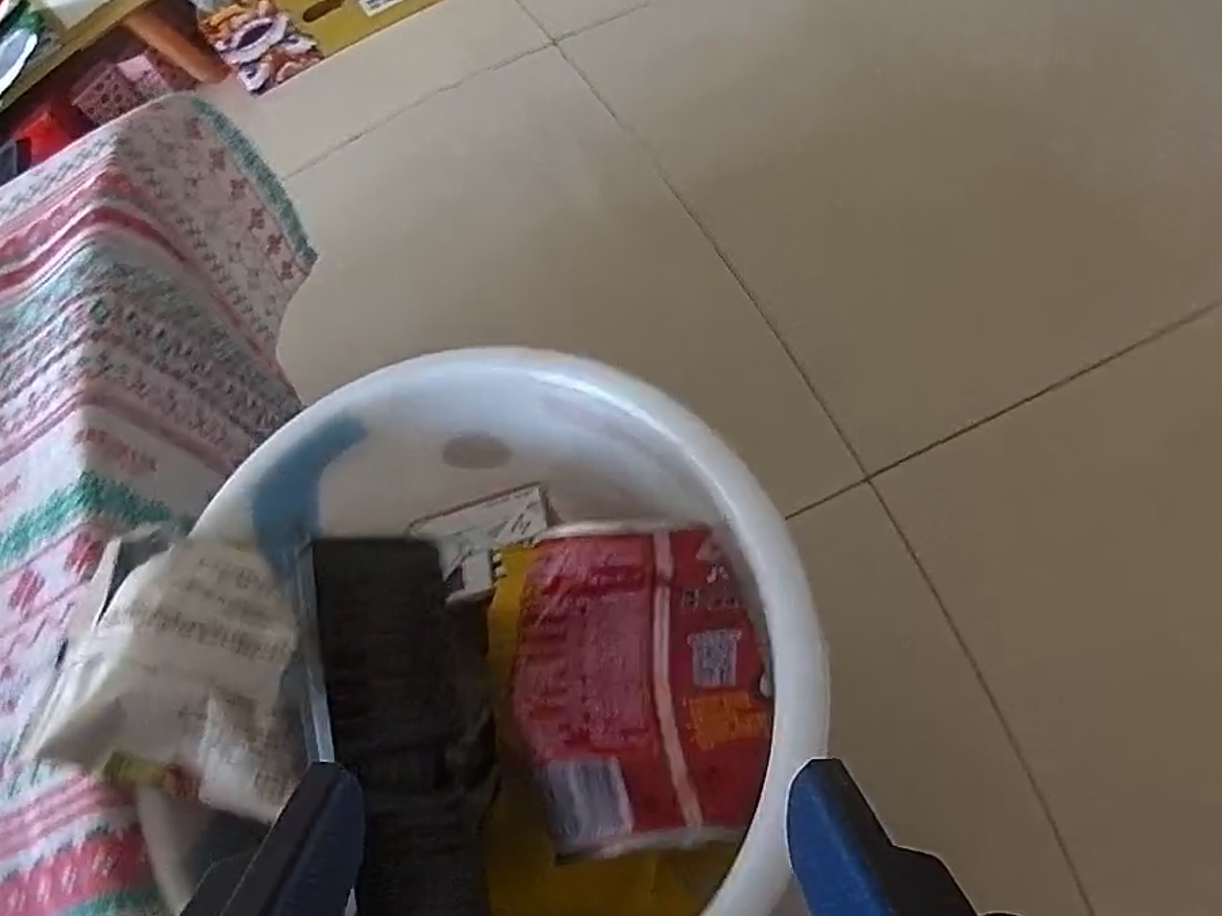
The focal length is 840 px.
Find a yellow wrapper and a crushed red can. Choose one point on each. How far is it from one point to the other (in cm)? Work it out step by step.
Yellow wrapper: pixel (574, 885), depth: about 18.7 cm
Crushed red can: pixel (642, 682), depth: about 19.3 cm
Difference across the image: about 5.1 cm
Depth difference = 19.3 - 18.7 = 0.6 cm
Total distance = sqrt(difference across the image^2 + depth difference^2) = sqrt(5.1^2 + 0.6^2) = 5.1 cm
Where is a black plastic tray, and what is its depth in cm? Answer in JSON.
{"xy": [405, 763], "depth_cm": 18.7}
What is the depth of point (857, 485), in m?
0.508
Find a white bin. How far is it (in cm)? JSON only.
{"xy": [763, 547], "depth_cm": 17.8}
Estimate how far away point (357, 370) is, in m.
0.647
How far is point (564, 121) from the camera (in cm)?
70.0
